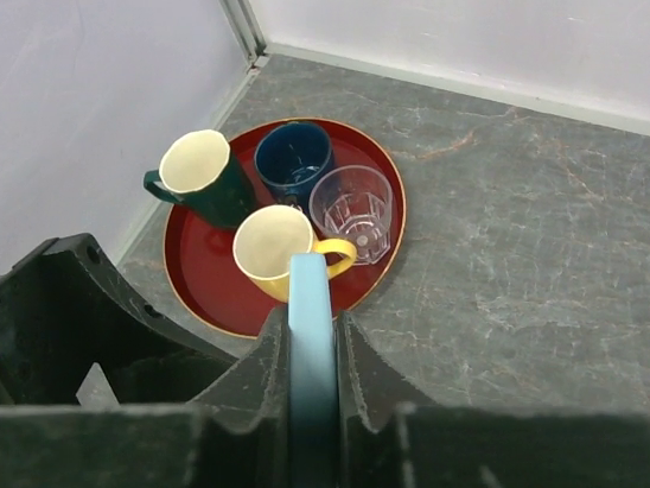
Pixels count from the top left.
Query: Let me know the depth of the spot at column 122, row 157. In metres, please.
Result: 0.644 m
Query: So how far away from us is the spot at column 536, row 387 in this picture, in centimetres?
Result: 43.2 cm
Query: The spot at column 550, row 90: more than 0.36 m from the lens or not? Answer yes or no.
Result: yes
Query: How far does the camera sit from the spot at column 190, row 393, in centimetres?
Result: 18.9 cm
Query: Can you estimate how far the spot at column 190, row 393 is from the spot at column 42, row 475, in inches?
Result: 6.6 in
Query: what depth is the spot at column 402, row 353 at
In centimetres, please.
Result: 47.5 cm
